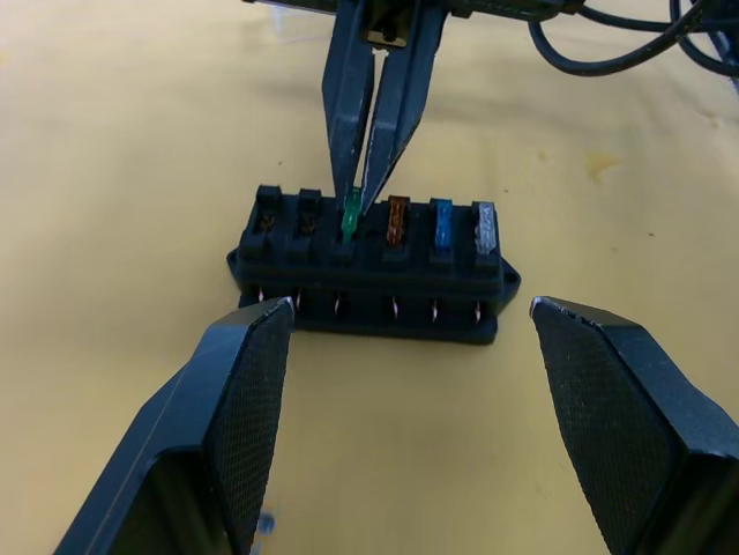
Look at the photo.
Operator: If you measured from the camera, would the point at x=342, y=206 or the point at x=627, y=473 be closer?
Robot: The point at x=627, y=473 is in front.
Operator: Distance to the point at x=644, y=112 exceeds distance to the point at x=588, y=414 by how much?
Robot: I'd say 171 mm.
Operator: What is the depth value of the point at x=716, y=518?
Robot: Close to 56 mm.
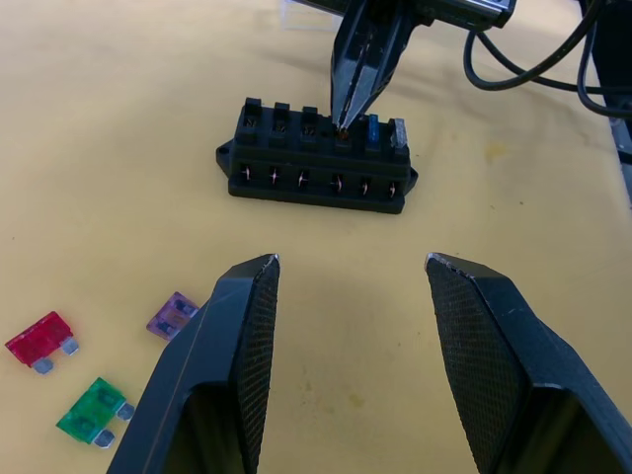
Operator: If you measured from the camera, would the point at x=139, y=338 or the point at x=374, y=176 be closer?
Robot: The point at x=139, y=338 is in front.
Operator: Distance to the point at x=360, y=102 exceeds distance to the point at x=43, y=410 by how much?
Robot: I'd say 36 mm.
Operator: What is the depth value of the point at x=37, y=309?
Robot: Close to 162 mm.
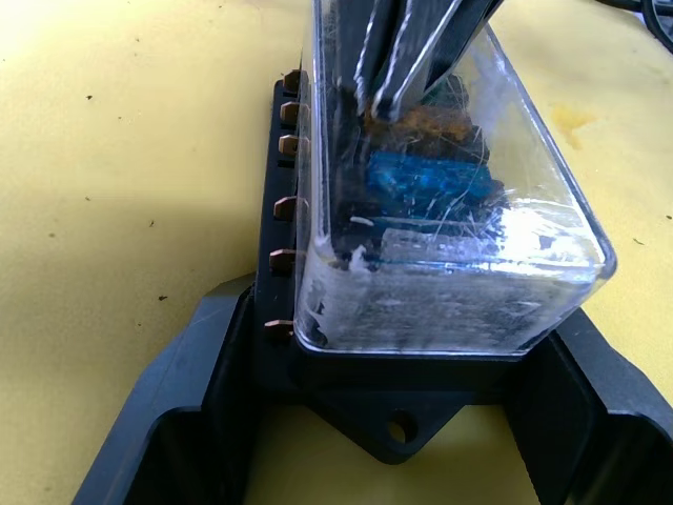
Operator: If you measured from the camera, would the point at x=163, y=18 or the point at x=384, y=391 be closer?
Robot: The point at x=384, y=391 is in front.
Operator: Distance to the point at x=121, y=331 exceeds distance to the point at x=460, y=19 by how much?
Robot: I'd say 26 mm.
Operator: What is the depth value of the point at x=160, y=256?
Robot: Close to 99 mm.
